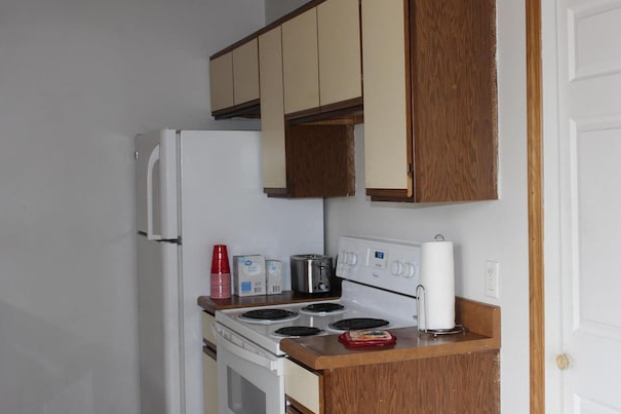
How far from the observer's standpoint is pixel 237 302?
3413 millimetres

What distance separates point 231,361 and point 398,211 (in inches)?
35.0

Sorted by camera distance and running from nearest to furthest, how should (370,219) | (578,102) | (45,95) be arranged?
(578,102) → (370,219) → (45,95)

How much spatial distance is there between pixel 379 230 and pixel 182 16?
5.82 feet

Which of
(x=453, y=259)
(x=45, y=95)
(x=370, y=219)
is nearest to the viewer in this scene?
(x=453, y=259)

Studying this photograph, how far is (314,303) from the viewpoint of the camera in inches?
136

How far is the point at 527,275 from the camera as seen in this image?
2415 mm

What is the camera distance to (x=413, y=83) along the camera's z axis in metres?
2.45

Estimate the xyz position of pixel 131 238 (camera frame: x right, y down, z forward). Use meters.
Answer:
(-0.95, 0.17, 4.20)

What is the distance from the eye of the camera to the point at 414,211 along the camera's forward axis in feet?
9.96

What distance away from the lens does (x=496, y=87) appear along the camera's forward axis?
255 cm

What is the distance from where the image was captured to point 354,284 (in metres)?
3.37

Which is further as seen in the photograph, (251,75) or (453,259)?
(251,75)

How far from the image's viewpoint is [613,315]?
2.13 m

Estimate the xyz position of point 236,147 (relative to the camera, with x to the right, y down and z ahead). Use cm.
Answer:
(-34, -27, 360)

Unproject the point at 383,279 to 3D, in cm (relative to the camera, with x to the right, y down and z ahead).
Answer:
(29, 29, 310)

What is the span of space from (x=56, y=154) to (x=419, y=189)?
232 cm

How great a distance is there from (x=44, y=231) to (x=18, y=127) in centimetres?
54

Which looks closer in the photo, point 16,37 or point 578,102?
point 578,102

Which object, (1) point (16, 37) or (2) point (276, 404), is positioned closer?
(2) point (276, 404)

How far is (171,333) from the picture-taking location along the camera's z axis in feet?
11.7

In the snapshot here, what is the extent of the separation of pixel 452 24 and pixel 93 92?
2.28 m

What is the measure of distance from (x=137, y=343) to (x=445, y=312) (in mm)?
2169
